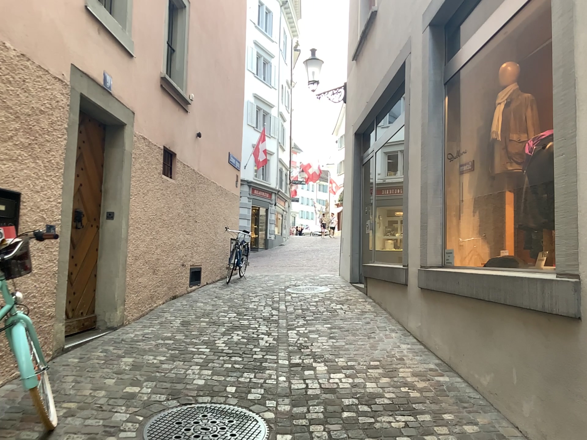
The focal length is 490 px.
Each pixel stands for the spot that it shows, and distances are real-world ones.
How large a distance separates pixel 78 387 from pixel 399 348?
2.63 meters

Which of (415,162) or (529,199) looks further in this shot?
(415,162)

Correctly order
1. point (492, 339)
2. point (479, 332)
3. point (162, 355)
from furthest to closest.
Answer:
point (162, 355)
point (479, 332)
point (492, 339)

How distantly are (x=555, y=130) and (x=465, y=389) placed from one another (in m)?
1.84

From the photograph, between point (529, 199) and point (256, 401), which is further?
point (529, 199)

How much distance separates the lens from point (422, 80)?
15.4 ft

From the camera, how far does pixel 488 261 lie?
14.2ft

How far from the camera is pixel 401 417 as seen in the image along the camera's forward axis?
2938mm

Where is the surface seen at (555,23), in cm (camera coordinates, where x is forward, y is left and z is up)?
(252, -137, 102)

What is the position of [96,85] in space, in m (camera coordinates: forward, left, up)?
(4.57, 1.80, 1.27)

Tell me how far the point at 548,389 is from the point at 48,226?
3.48 m

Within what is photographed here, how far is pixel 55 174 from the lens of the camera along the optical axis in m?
3.77

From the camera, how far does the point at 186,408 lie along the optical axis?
299cm

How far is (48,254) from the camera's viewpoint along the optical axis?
148 inches

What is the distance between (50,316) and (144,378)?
3.11 ft

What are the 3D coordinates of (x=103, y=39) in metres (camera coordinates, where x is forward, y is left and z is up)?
(4.78, 1.82, 1.77)

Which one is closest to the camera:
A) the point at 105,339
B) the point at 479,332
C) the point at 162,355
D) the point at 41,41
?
the point at 479,332

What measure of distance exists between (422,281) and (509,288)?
1666mm

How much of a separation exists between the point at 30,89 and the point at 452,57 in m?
3.58

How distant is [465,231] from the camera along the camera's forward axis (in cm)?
455

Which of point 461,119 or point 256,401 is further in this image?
point 461,119

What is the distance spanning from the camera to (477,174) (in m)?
4.61

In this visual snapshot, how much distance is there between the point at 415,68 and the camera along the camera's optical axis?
15.7ft
